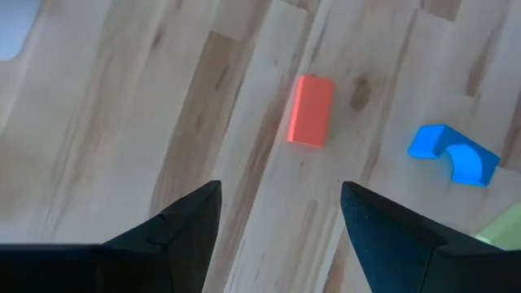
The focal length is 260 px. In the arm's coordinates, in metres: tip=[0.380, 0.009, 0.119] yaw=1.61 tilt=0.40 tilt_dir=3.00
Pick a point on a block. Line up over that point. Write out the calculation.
Block: at (315, 88)
Going straight down, the gripper lands at: (263, 176)
Gap right in the picture ≈ 0.044 m
Gap up in the picture ≈ 0.076 m
Picture right, in the arm's axes = (cos(yaw), sin(yaw)) = (cos(1.61), sin(1.61)) = (-0.039, 0.999)
Picture up, in the arm's axes = (-sin(yaw), cos(yaw)) = (-0.999, -0.039)
Move = gap right · picture right + gap up · picture up = 0.044 · (-0.039, 0.999) + 0.076 · (-0.999, -0.039) = (-0.078, 0.041) m
New position = tip + move = (0.380, 0.009) + (-0.078, 0.041) = (0.302, 0.050) m
Length of the move = √((-0.078)² + 0.041²) = 0.088 m
Lined up before moving (within 0.02 m)? 0.088 ≥ 0.02, so no
